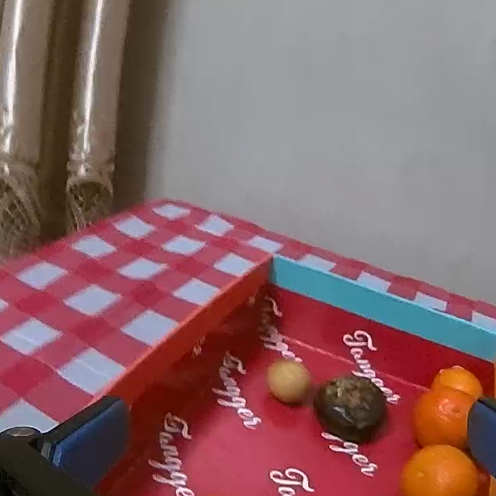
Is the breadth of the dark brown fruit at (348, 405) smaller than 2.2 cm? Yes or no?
No
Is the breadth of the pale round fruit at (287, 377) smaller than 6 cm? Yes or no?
Yes
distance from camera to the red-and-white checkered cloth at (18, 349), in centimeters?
28.6
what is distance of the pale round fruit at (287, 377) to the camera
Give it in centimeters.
28.9
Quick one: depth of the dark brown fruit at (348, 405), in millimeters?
274
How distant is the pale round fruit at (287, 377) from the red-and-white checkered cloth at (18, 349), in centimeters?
16.9
